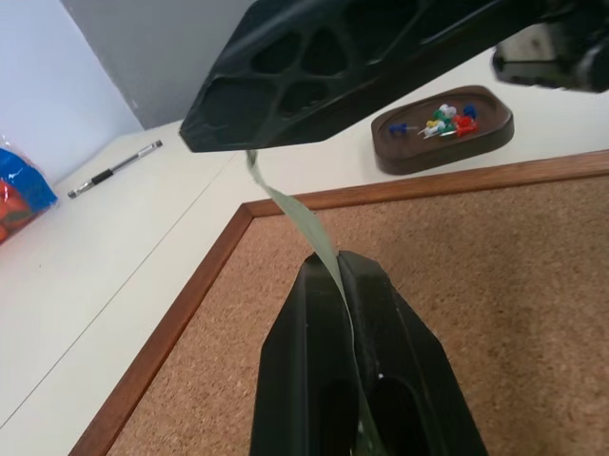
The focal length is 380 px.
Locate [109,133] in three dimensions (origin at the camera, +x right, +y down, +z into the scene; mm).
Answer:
(-375, -191, 724)

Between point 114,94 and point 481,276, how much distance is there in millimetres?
788

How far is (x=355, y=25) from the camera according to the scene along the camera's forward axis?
0.06 m

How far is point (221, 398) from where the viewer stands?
14.8 cm

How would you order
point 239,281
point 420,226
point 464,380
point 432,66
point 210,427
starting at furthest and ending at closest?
1. point 239,281
2. point 420,226
3. point 210,427
4. point 464,380
5. point 432,66

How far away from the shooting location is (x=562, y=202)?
159mm

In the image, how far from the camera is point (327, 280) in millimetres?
79

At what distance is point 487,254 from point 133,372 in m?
0.17

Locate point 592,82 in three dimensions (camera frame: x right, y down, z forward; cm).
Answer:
(5.0, -2.6, 6.5)

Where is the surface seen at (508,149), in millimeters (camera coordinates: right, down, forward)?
(121, -49, 220)

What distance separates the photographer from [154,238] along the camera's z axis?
31.4cm

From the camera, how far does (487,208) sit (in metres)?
0.17

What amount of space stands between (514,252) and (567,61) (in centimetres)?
9.8

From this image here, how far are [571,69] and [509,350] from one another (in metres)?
0.09

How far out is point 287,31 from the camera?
0.06 meters

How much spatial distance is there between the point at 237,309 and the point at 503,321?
0.386 ft

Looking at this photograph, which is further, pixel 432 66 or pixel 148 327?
pixel 148 327

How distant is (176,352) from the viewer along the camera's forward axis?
0.18 meters

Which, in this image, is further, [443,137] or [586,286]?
[443,137]

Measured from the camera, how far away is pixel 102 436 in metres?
0.15

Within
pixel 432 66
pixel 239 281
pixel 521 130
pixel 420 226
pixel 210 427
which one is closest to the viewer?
pixel 432 66

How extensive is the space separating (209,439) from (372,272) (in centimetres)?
10.0
